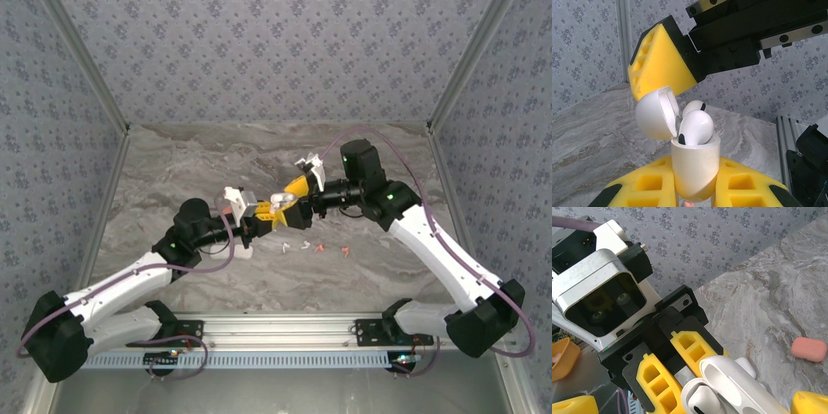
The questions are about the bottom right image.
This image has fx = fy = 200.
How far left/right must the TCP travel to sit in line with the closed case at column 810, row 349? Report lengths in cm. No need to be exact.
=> Right: 23 cm.
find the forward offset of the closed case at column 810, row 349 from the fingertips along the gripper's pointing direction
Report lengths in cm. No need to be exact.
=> 25 cm.
